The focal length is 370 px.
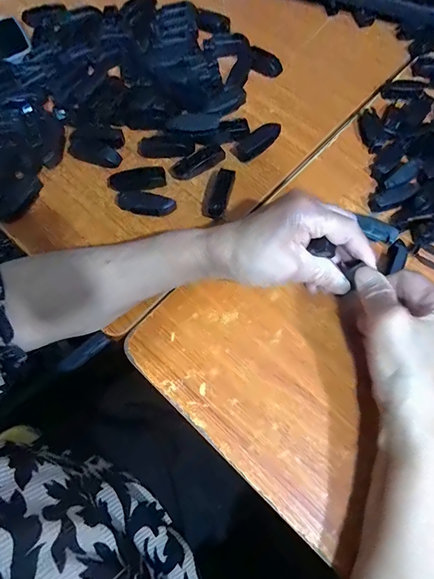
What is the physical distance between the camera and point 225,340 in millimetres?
326

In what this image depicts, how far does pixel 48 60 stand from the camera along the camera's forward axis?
0.437 m

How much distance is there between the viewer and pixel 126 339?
329 mm

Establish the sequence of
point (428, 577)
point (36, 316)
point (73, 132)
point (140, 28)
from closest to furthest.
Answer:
point (428, 577) → point (36, 316) → point (73, 132) → point (140, 28)

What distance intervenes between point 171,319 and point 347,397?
16.4 centimetres

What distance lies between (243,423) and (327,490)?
80 millimetres

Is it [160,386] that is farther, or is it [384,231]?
[384,231]

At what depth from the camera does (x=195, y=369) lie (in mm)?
318

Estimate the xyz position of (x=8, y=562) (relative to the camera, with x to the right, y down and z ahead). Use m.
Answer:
(-0.106, 0.139, 0.189)

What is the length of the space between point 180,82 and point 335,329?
31.3cm

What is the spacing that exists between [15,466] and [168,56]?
1.434 feet

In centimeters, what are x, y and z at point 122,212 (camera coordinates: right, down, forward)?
(-9.5, -7.7, 37.3)

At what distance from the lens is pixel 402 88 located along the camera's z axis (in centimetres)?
41.7

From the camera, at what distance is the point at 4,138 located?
0.386m

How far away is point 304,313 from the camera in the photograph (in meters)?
0.332

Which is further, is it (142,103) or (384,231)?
(142,103)

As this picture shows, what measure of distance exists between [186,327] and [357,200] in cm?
21.4

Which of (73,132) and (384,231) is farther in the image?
(73,132)

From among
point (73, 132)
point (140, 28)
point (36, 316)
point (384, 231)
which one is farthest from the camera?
point (140, 28)

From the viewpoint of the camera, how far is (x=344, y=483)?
0.287m

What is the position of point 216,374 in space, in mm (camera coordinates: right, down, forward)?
(-1, 72, 316)

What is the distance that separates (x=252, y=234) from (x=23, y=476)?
0.229 meters

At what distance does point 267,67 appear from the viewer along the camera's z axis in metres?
0.440
